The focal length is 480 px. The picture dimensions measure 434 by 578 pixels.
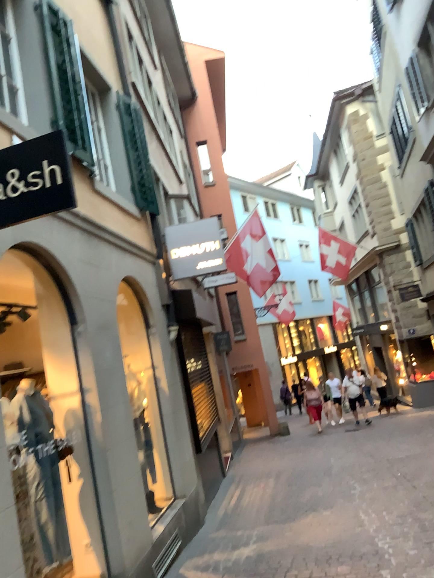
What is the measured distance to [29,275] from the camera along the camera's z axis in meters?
4.06

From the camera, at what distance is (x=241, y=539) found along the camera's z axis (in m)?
4.86

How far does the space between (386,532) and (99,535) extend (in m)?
2.55

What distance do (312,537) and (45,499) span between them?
8.40 ft

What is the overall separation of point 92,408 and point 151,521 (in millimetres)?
1366

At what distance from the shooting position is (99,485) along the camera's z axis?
3.85m

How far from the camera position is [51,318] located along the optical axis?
13.4 feet

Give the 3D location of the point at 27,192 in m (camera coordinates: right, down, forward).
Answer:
(-0.91, -0.44, 2.33)

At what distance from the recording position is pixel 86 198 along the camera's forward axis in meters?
4.61

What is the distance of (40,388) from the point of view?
403 centimetres

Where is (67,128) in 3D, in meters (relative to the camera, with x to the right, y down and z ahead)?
(-1.36, -1.42, 4.45)

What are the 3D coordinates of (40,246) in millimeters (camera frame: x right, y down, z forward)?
(-1331, -279, 3674)

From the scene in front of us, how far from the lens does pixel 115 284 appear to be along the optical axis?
491 centimetres

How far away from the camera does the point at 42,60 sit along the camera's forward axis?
441 cm

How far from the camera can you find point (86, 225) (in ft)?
14.5
